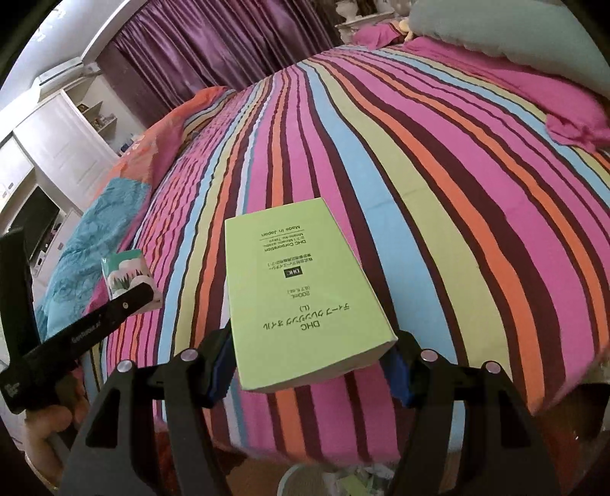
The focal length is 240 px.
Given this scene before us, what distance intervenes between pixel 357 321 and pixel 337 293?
13 mm

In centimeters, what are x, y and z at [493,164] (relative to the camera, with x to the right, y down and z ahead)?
(18.1, -8.3, 16.5)

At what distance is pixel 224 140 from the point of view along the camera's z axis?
54.0 centimetres

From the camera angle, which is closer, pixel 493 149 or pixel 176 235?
pixel 493 149

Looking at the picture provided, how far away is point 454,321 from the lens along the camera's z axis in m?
0.122

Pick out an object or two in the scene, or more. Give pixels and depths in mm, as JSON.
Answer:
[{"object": "flat lime-green cardboard box", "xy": [300, 293], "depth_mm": 86}]

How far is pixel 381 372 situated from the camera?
5.07 inches

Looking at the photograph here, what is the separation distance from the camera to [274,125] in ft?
1.436

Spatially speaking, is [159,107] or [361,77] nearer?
[361,77]

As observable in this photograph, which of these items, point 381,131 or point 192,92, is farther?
point 192,92

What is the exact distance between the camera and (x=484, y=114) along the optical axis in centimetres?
20.3

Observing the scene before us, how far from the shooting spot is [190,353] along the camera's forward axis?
0.242 ft

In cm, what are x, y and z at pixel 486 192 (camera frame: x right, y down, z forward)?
(15.4, -4.9, 15.6)

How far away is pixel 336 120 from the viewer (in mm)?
333

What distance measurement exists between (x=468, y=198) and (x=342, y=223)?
0.117 m

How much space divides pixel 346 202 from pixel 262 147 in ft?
0.824

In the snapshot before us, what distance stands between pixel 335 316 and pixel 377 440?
0.109 metres

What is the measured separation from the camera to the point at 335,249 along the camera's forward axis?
3.91 inches
